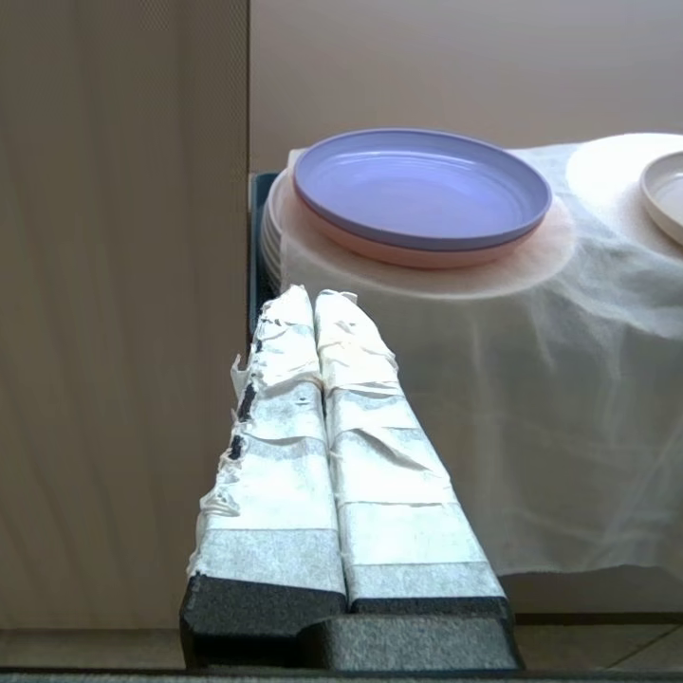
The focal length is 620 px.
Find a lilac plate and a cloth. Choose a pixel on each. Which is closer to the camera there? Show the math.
Lilac plate: pixel (426, 191), depth ≈ 51.7 cm
Cloth: pixel (633, 380), depth ≈ 44.3 cm
Depths: 44.3 < 51.7
Closer: cloth
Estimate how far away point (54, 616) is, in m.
0.658
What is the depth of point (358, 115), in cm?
66.0
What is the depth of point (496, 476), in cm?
46.7
